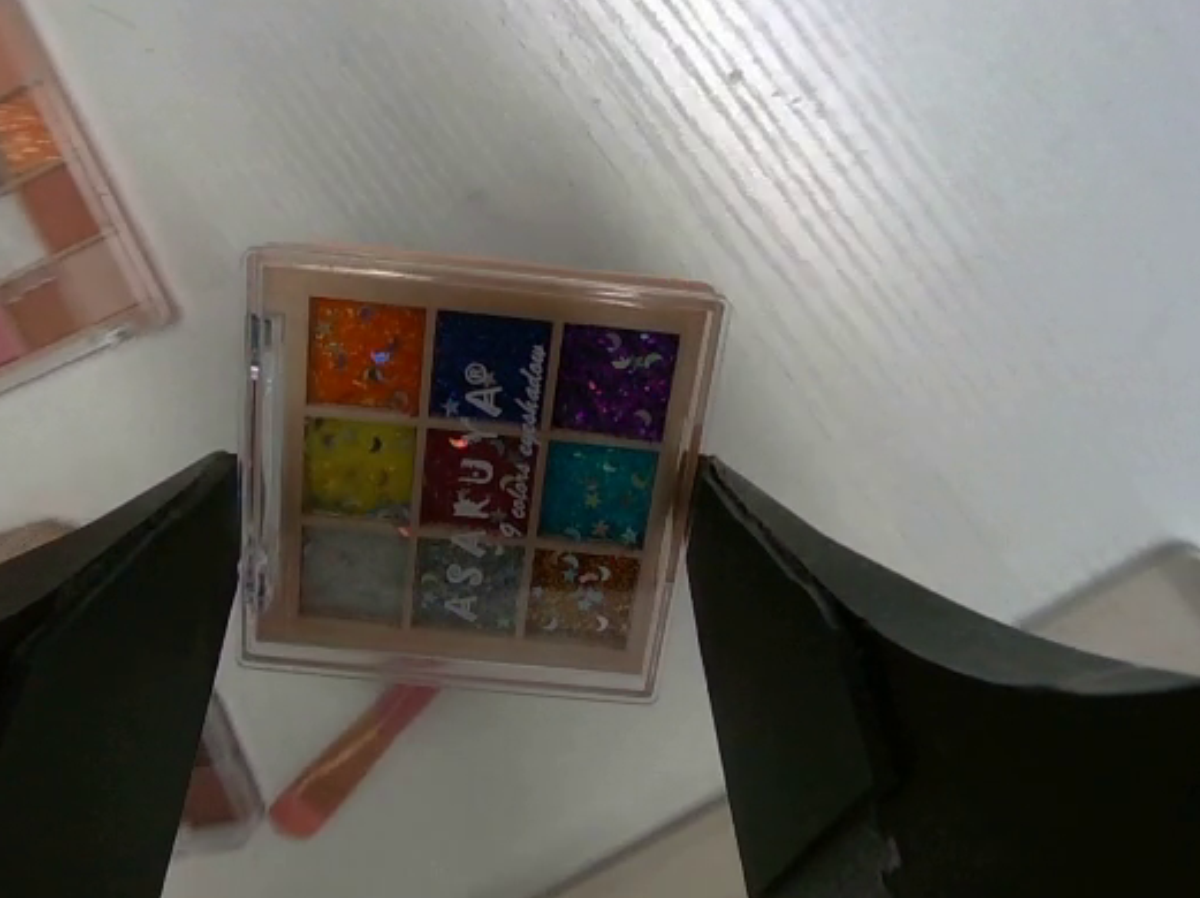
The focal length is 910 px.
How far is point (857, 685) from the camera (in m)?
0.078
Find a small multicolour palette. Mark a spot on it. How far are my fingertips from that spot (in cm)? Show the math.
Where the fingertips would meet: pixel (466, 475), depth ≈ 14.9 cm
Small multicolour palette: pixel (471, 443), depth ≈ 13.4 cm
Forward = object depth - fingertip depth = 13.4 - 14.9 = -1.5 cm
Right of the fingertips ≈ 0.1 cm
Down from the fingertips ≈ -0.6 cm
Distance = sqrt(forward^2 + right^2 + down^2) = sqrt((-1.5)^2 + 0.1^2 + (-0.6)^2) = 1.6 cm
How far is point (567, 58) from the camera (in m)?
0.198
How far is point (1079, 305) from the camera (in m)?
0.201
